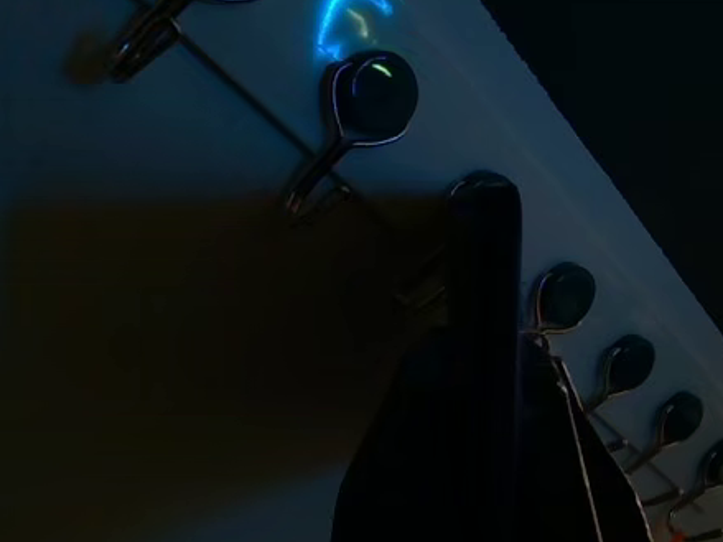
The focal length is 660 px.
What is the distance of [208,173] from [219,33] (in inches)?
1.13

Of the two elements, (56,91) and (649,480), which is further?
(649,480)

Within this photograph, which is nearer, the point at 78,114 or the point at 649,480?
the point at 78,114

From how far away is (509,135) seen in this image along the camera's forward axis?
0.170m

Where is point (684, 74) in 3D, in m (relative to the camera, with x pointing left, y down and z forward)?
(-0.099, -0.060, 0.193)

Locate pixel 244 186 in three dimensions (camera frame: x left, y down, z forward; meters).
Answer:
(0.025, -0.018, 0.146)

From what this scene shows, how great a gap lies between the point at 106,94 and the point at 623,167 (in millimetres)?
143

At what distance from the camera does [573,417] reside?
76 mm

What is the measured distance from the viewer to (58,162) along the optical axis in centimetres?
13.2

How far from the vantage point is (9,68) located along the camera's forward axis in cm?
12.4

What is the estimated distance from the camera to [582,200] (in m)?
0.189

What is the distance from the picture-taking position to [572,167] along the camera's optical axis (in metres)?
0.183

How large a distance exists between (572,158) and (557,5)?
1.64 inches

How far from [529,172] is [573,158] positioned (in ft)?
0.055

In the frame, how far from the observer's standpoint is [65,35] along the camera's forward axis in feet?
0.407

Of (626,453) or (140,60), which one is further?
(626,453)

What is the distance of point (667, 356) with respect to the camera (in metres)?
0.223

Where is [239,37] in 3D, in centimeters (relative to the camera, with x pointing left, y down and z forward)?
(2.4, -4.6, 13.3)

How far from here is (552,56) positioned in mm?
170

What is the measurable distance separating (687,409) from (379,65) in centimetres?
17.1
